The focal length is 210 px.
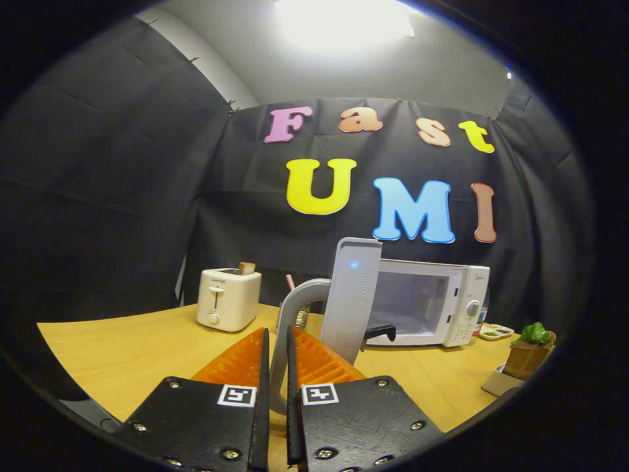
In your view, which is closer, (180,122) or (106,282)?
(106,282)

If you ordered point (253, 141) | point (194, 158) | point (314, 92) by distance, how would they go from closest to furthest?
1. point (194, 158)
2. point (253, 141)
3. point (314, 92)

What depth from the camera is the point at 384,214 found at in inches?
31.81

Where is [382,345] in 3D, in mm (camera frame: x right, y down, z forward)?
(178, 300, 444)

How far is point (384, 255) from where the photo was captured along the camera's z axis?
77.8 cm

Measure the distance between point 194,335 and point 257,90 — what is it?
289.9cm

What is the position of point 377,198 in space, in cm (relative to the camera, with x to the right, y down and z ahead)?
(25.4, -16.9, 82.7)

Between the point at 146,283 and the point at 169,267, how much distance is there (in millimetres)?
143

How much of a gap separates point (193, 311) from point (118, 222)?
48.5 cm

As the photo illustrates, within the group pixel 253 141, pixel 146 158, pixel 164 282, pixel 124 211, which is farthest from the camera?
pixel 253 141

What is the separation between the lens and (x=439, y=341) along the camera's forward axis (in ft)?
1.32

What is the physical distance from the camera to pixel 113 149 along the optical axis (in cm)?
46.4

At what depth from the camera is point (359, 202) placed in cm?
83.7

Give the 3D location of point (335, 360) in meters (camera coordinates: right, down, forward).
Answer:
(0.014, 0.073, 0.094)

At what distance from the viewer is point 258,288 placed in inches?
22.43

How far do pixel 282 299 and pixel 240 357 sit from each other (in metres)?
0.78

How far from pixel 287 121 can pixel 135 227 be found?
38.83 inches

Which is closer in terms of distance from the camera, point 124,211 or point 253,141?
point 124,211

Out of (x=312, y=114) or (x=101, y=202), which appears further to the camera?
(x=312, y=114)

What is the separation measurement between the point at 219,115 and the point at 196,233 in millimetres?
864

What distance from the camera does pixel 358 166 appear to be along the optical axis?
88.1cm

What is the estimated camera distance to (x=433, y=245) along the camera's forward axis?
74.9 cm

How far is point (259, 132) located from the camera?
104.2 centimetres
